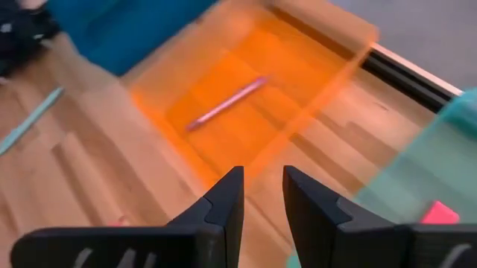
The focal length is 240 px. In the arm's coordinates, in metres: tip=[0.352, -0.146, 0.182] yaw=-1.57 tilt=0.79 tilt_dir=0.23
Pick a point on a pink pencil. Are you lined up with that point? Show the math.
Pink pencil: at (249, 88)
Going straight down, the gripper lands at: (288, 213)
Offset right in the picture ≈ -0.043 m
Offset up in the picture ≈ 0.168 m
Picture right, in the arm's axes = (cos(yaw), sin(yaw)) = (cos(-1.57), sin(-1.57)) = (0.001, -1.000)
Picture up, in the arm's axes = (-sin(yaw), cos(yaw)) = (1.000, 0.001)
Move = offset right × picture right + offset up × picture up = -0.043 × (0.001, -1.000) + 0.168 × (1.000, 0.001) = (0.168, 0.043) m
Goal = tip + move = (0.352, -0.146) + (0.168, 0.043) = (0.520, -0.103) m
Distance to move = √(0.168² + 0.043²) = 0.173 m
Lined up (within 0.02 m)? 0.173 ≥ 0.02, so no
